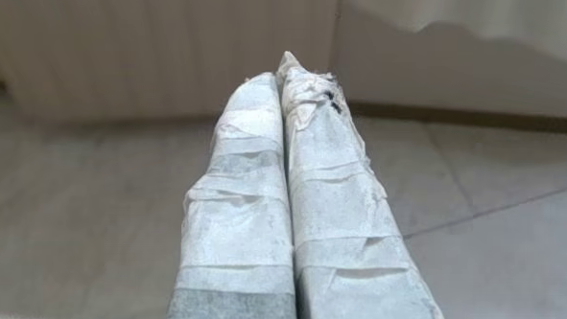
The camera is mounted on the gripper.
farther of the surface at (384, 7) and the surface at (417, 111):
surface at (417, 111)
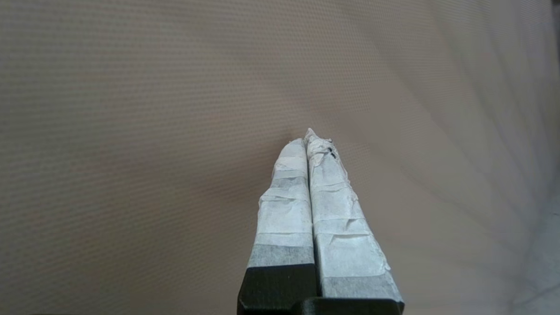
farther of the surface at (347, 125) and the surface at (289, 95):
surface at (347, 125)
